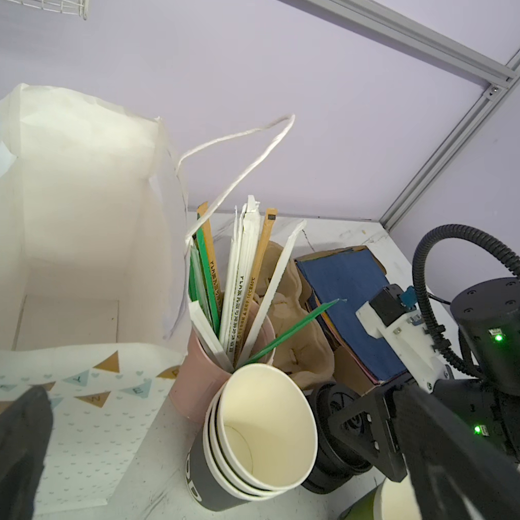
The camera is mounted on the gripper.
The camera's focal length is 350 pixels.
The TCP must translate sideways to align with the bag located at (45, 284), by 22.7 cm left.
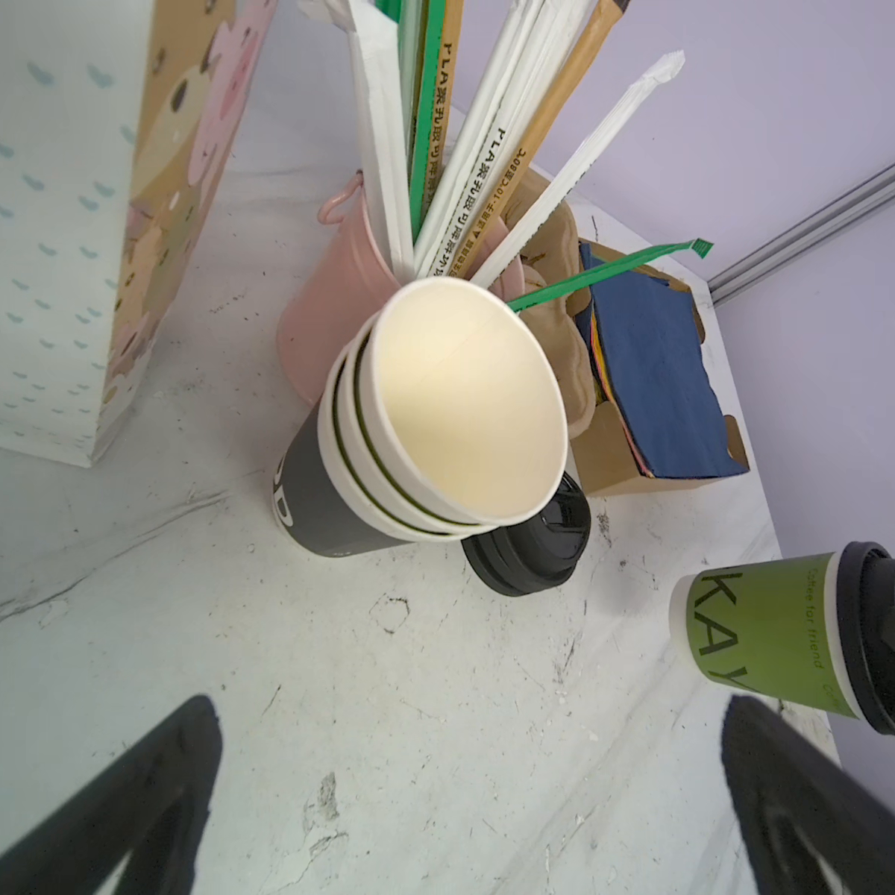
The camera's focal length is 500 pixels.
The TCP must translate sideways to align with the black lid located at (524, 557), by 2.7 cm right.
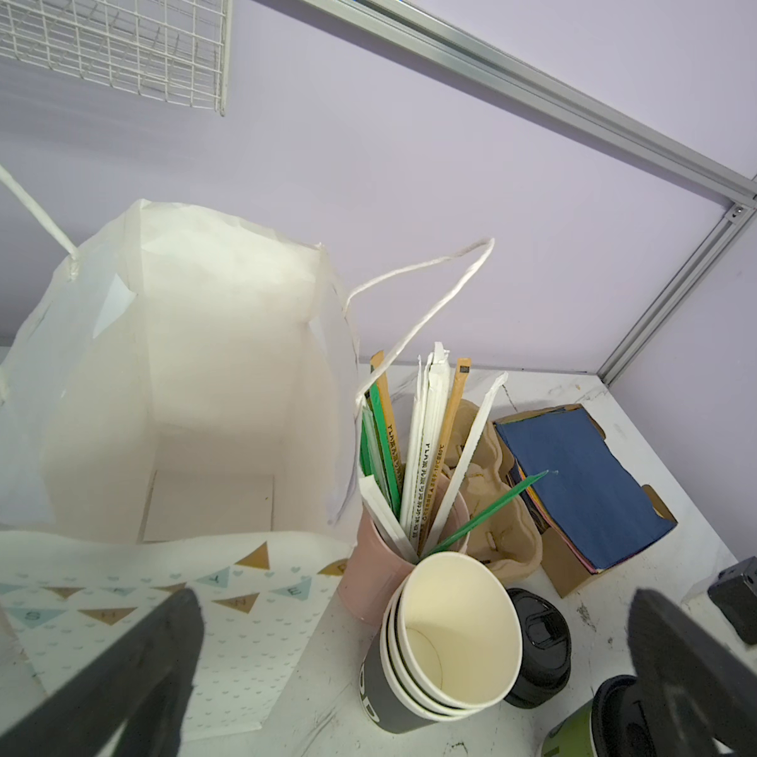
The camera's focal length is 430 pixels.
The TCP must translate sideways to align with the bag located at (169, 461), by 24.7 cm left.
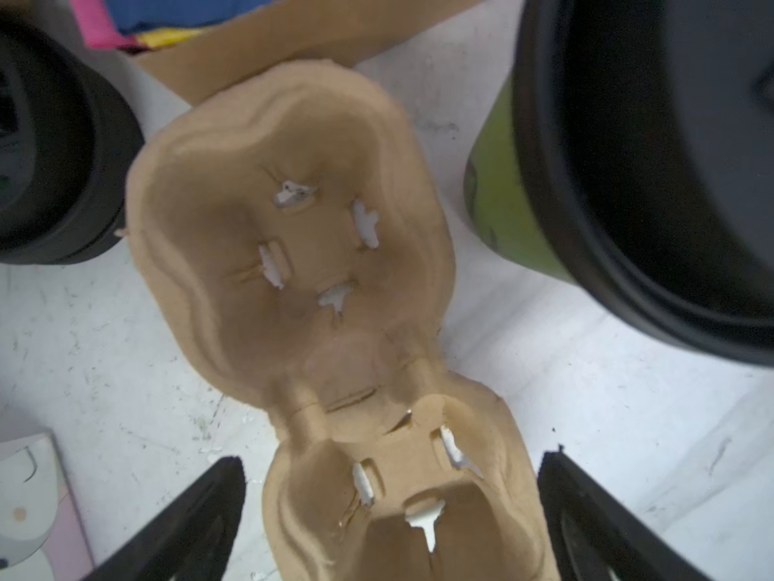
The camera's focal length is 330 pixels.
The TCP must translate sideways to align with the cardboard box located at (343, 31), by 1.8 cm left.
